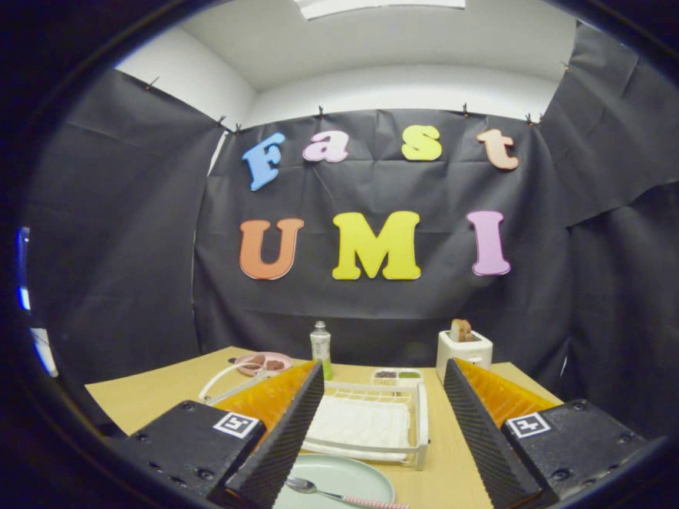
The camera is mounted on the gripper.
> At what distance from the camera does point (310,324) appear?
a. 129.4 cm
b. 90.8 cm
b
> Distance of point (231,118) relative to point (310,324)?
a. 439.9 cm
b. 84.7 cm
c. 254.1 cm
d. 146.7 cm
d
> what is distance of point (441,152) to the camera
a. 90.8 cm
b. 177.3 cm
a
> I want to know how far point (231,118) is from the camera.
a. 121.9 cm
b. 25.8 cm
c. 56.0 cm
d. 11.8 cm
a
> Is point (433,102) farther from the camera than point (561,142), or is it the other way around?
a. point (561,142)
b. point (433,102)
b
